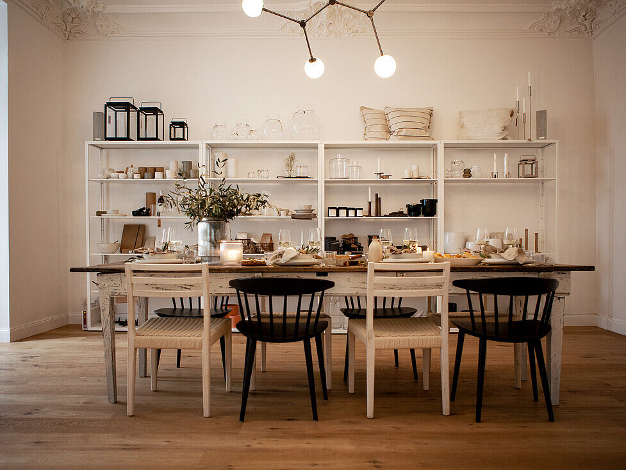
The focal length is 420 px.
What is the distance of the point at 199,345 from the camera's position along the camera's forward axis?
230cm

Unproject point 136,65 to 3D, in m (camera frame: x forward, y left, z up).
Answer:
(5.02, 2.09, 2.01)

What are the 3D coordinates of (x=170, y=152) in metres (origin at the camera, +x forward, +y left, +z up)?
(4.97, 1.68, 0.96)

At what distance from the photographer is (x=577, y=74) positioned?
4845mm

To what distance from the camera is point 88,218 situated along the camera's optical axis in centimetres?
456

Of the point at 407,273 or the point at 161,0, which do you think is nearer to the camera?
the point at 407,273

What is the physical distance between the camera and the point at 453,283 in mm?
2363

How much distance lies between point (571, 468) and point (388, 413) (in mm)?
902

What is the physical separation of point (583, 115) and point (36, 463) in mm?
5754

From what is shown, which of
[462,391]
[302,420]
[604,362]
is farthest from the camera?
[604,362]

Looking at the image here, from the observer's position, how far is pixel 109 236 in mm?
4989

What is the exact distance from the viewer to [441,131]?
4937 millimetres

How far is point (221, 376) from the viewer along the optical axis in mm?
3080

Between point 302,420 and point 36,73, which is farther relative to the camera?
point 36,73

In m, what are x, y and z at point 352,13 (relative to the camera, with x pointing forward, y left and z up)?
(4.87, -0.46, 2.55)

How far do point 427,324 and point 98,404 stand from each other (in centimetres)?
201

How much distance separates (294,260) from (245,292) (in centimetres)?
45

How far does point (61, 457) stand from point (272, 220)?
131 inches

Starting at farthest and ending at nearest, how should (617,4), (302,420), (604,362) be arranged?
(617,4) > (604,362) > (302,420)

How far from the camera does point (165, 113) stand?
5023 mm

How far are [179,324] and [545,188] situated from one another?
14.1 feet

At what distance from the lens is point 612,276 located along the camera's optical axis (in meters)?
4.54

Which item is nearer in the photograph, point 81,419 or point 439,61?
point 81,419
